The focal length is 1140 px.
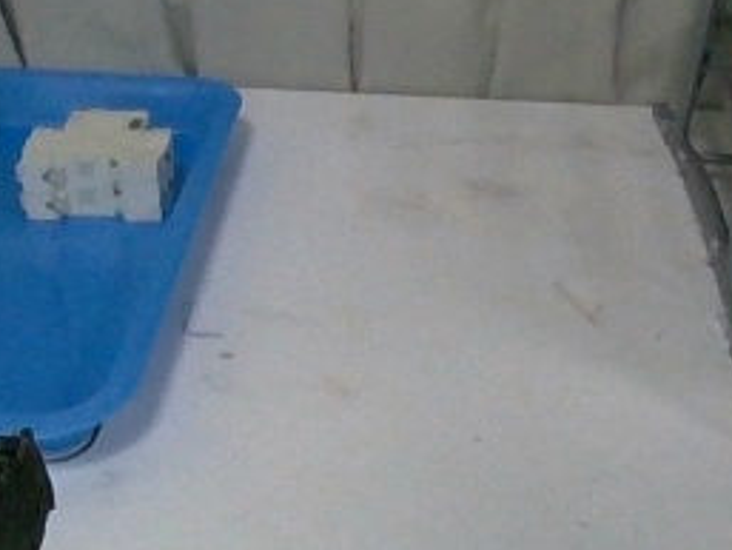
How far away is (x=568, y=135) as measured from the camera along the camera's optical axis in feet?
2.345

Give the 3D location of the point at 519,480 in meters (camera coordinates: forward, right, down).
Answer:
(0.468, 0.063, 0.083)

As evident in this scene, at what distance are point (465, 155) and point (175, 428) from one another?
0.283 metres

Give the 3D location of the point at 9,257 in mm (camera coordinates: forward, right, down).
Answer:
(590, -184, -9)

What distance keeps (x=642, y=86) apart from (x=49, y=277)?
1.296 ft

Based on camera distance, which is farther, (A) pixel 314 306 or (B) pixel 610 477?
(A) pixel 314 306

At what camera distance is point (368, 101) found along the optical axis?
0.753 meters

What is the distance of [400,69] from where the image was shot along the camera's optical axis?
73.6cm

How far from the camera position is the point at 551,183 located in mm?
666

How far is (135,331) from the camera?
1.625 feet

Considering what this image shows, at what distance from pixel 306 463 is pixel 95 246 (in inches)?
7.73

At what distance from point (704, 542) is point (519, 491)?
7.4 cm

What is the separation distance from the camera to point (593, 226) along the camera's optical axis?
2.060 feet

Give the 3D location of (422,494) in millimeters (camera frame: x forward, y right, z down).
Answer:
(459, 23, 87)

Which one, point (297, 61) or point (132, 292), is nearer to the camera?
point (132, 292)

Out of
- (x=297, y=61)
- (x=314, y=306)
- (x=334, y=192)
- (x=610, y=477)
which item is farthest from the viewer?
(x=297, y=61)

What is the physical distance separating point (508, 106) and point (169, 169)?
240 millimetres

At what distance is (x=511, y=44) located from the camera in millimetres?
716

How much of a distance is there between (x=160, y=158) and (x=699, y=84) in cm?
33.9

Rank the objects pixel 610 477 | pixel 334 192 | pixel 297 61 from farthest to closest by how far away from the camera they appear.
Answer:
pixel 297 61, pixel 334 192, pixel 610 477

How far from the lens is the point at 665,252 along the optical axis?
1.992ft

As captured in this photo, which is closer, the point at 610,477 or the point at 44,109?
the point at 610,477

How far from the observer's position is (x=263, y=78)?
74.2 centimetres
